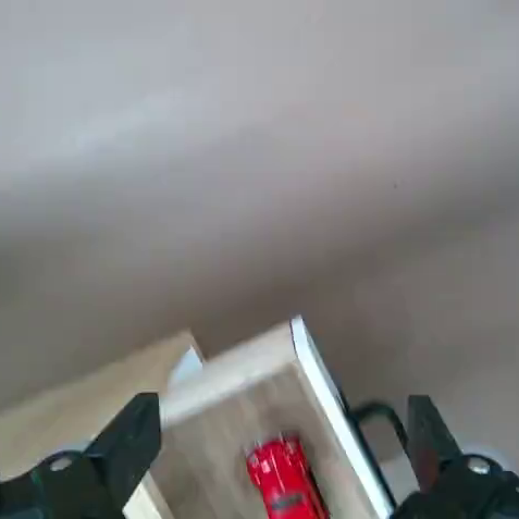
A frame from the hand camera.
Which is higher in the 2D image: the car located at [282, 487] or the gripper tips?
The gripper tips.
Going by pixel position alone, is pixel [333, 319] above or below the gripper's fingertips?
Above.
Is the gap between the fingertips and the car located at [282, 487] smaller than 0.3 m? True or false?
True.
